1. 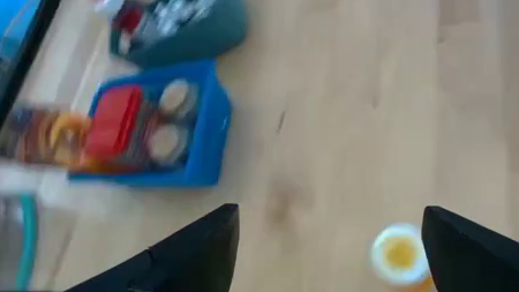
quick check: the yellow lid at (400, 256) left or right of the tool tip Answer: right
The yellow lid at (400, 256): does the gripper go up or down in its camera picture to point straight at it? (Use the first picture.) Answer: down
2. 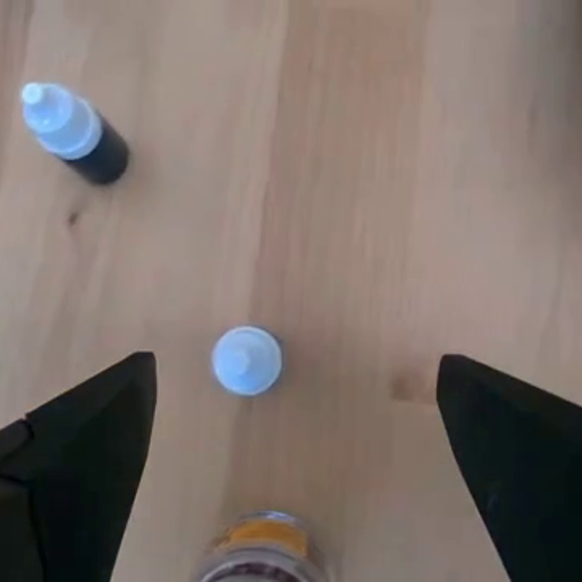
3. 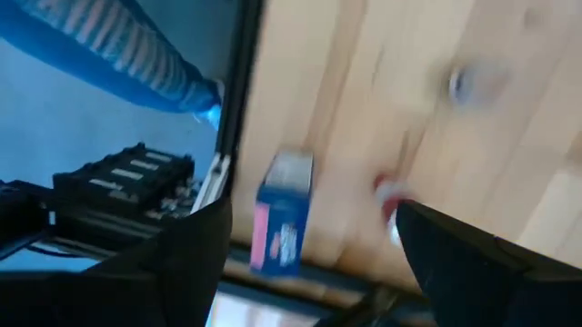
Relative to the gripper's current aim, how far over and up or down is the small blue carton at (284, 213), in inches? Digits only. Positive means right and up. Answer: (-0.6, -2.2)
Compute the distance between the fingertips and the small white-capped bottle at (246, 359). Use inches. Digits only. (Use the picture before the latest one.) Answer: 0.8
